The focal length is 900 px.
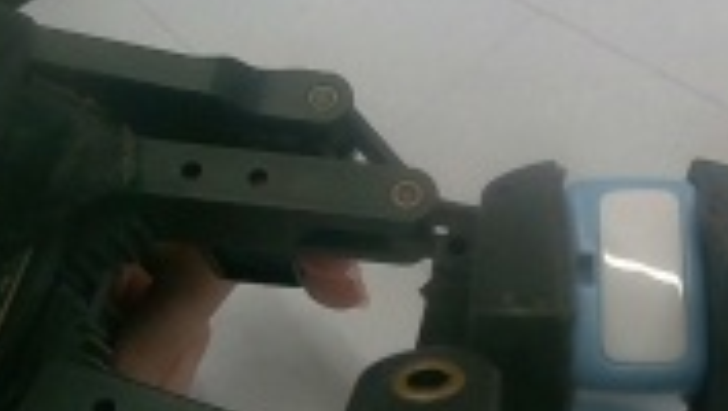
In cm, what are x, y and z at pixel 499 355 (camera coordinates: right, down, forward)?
(1.2, 1.3, 7.6)

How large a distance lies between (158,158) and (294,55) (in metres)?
0.21

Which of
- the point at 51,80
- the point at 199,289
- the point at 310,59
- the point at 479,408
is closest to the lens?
the point at 479,408

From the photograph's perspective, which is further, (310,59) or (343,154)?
(310,59)

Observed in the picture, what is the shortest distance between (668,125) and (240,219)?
0.15 meters

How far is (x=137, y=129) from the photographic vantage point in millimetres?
151

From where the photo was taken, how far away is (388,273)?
0.26 metres

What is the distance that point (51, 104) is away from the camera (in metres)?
0.14

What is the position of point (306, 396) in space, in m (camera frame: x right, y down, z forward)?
(-0.014, 0.051, 0.247)

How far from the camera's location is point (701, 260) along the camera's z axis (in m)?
0.09

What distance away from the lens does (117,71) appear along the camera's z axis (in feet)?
0.47

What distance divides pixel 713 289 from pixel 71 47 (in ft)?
0.34

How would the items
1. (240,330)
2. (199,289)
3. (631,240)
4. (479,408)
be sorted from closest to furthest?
(479,408), (631,240), (199,289), (240,330)

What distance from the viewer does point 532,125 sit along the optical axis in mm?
270

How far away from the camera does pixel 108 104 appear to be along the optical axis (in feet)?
0.48

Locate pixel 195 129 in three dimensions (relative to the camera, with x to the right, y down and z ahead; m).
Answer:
(-0.026, -0.012, 0.150)

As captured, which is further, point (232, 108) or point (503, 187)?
point (232, 108)

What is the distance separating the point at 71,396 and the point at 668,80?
19.2 cm

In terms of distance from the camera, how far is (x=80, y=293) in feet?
0.47

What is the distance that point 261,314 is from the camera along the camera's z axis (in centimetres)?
27.3

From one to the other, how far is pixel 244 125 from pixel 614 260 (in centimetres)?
7.6

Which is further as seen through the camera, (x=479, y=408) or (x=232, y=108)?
(x=232, y=108)

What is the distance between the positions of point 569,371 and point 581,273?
17mm
